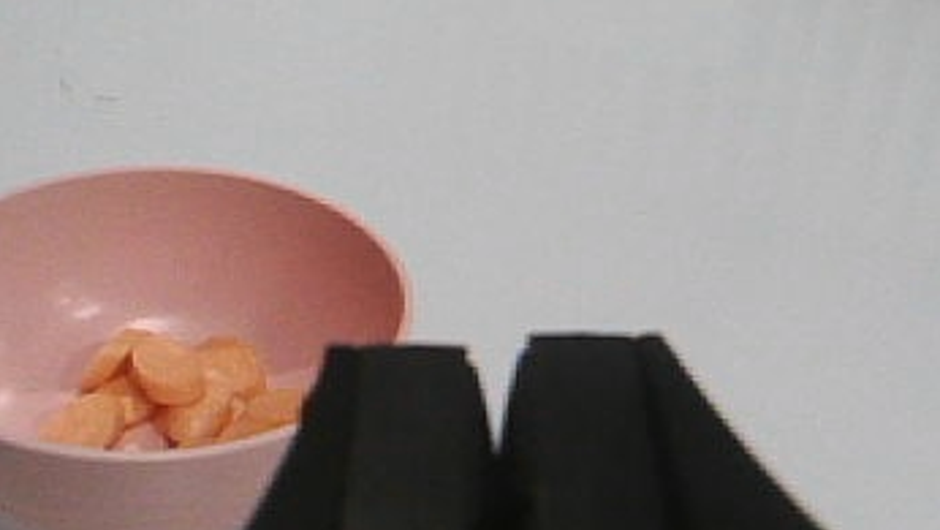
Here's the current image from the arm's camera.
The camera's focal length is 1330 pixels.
I need to know whether the bowl at [17, 289] is less than 40 centimeters from the hand's fingertips.
(a) Yes (b) No
(a) Yes

